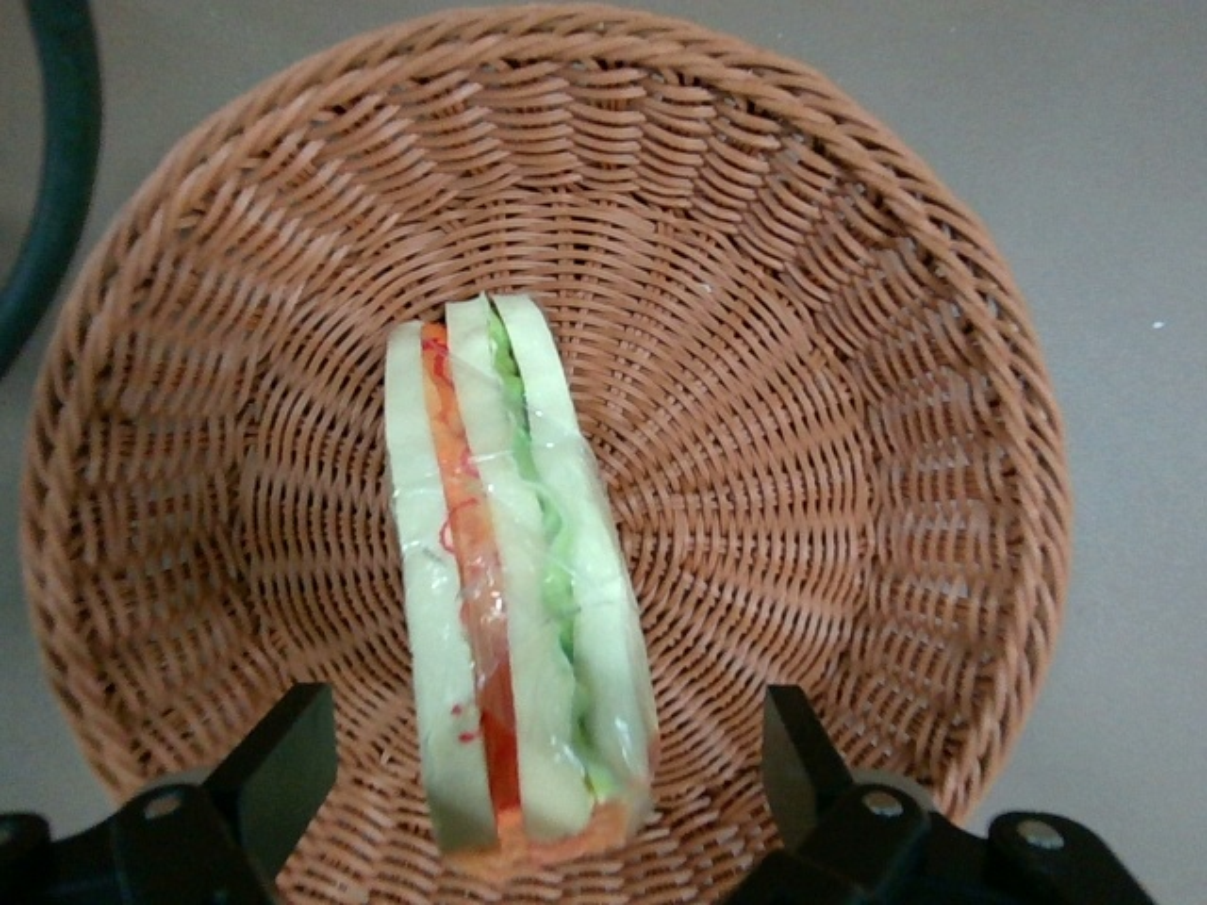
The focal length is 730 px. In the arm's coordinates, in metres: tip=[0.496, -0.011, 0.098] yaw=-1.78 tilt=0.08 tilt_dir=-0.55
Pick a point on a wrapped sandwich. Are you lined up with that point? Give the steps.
Wrapped sandwich: at (512, 602)
Where the gripper would land: (554, 696)
Error right in the image ≈ -0.009 m
Error up in the image ≈ 0.023 m
Image right, in the arm's axes = (cos(yaw), sin(yaw)) = (cos(-1.78), sin(-1.78)) = (-0.208, -0.978)
Image up, in the arm's axes = (-sin(yaw), cos(yaw)) = (0.978, -0.208)
Move = error right × image right + error up × image up = -0.009 × (-0.208, -0.978) + 0.023 × (0.978, -0.208) = (0.024, 0.004) m
New position = tip + move = (0.496, -0.011) + (0.024, 0.004) = (0.520, -0.007) m
Distance to move = √(0.024² + 0.004²) = 0.024 m
Lined up (within 0.02 m)? 0.024 ≥ 0.02, so no
